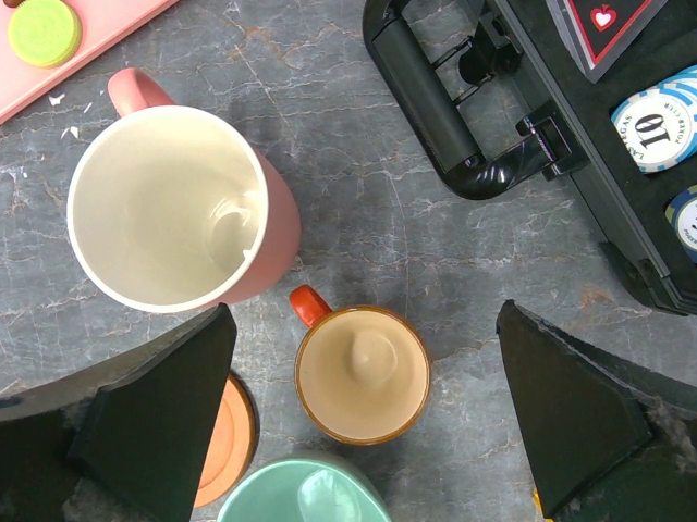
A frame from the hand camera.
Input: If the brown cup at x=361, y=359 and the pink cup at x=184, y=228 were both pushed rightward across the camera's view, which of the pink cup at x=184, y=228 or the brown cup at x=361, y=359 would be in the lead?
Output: The brown cup.
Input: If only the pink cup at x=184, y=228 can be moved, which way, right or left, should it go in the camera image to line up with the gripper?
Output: Right.
